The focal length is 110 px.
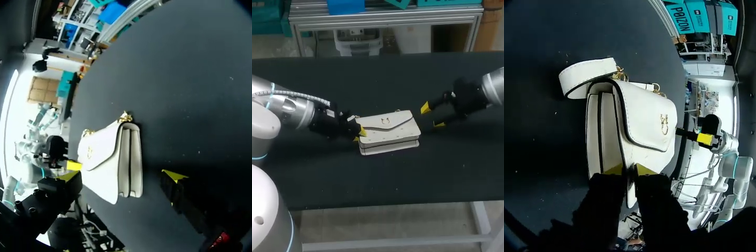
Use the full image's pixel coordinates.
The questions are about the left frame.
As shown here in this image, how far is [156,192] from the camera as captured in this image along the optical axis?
0.478 ft

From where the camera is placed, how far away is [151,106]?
186 millimetres

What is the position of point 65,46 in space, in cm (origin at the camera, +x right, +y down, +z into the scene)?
(-183.5, -251.1, 241.6)

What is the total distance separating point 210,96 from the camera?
0.107 metres

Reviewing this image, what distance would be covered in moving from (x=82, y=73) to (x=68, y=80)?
224.7 cm

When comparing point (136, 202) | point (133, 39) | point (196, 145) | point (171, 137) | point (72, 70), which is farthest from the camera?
point (72, 70)

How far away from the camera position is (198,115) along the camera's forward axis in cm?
12.0

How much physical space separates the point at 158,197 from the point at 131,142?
10.2 cm

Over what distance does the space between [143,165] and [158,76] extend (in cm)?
15.7

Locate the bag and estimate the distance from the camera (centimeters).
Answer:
(104, 157), 17.6 centimeters

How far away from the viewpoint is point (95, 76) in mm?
466

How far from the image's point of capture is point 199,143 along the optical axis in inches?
4.46

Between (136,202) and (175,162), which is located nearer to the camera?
(175,162)

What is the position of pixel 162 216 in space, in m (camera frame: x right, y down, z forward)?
(0.059, 0.141, 0.124)

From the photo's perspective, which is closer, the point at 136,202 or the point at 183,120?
the point at 183,120

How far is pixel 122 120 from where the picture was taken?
0.685ft

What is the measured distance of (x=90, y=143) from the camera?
0.774 feet

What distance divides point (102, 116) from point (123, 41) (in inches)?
11.05
